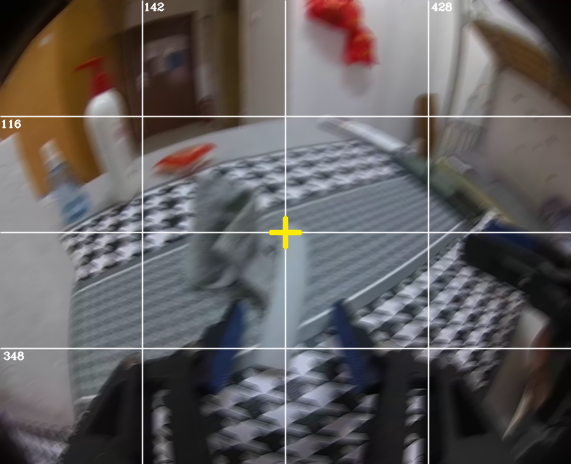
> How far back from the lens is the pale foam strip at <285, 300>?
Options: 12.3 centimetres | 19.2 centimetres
12.3 centimetres
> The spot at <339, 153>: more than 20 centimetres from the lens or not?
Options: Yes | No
Yes
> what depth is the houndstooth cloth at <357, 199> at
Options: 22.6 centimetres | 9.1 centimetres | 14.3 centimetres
22.6 centimetres
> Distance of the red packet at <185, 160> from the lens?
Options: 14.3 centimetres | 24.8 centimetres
24.8 centimetres
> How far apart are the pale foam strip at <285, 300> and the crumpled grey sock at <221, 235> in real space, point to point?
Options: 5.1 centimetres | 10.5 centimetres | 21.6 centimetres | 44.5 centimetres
5.1 centimetres
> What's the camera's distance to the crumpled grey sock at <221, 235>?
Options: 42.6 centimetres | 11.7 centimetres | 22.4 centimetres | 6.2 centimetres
11.7 centimetres
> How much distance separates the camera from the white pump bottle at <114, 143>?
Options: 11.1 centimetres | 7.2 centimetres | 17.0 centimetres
17.0 centimetres
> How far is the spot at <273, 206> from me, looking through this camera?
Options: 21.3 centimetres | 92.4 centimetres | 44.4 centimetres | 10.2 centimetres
21.3 centimetres
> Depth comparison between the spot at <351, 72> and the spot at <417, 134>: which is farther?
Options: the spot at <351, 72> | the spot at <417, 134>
the spot at <417, 134>
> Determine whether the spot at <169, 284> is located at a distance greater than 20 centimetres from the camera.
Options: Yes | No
No
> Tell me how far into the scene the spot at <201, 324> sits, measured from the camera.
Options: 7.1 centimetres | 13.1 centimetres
13.1 centimetres
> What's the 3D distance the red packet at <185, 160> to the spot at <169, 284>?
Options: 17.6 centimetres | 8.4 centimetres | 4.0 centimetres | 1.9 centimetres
17.6 centimetres
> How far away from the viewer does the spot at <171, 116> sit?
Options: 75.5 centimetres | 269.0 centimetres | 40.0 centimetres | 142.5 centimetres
269.0 centimetres
